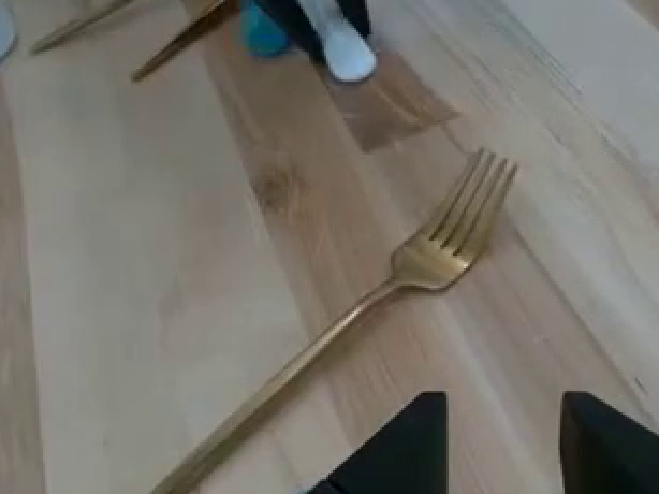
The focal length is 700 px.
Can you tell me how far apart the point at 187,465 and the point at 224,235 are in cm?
8.8

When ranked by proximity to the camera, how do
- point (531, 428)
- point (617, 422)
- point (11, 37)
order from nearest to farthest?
point (617, 422), point (531, 428), point (11, 37)

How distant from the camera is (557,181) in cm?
23.6

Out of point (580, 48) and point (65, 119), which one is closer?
point (580, 48)

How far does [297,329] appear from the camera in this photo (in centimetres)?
22.5

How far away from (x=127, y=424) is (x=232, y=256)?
6.6 centimetres

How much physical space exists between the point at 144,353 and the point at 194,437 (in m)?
0.038

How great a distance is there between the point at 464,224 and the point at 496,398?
0.065m

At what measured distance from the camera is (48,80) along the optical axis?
36.0cm

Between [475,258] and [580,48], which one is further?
[580,48]

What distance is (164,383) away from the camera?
0.740 ft

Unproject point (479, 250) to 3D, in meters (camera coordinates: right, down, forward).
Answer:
(0.049, 0.001, 0.224)

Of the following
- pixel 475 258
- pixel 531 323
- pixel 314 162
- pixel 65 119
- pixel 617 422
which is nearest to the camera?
pixel 617 422

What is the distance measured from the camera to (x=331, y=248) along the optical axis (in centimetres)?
24.4

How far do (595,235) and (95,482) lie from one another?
169 mm

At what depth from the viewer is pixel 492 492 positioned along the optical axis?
0.173 metres

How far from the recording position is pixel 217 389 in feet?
0.717

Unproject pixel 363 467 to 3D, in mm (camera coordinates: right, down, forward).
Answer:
(4, 25, 78)

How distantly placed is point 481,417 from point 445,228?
2.77 inches

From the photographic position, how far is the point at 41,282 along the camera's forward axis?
0.270 meters

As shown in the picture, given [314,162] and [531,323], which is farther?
[314,162]

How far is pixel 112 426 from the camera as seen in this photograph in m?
0.221

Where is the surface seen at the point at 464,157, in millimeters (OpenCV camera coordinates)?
(50, -32, 255)
